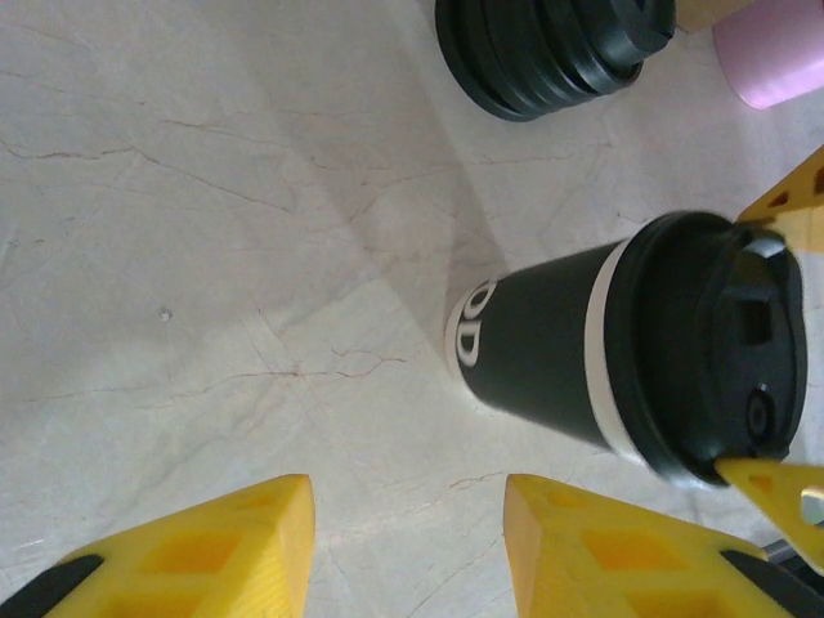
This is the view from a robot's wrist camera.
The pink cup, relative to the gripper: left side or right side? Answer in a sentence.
To line up with the pink cup, the gripper must shift right.
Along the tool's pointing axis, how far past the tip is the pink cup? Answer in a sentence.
Looking down the gripper's axis, the fingertips are behind the pink cup by 32.9 cm.
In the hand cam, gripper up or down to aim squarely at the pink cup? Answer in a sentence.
Aiming the end effector at the pink cup requires, in the camera image, a move up.
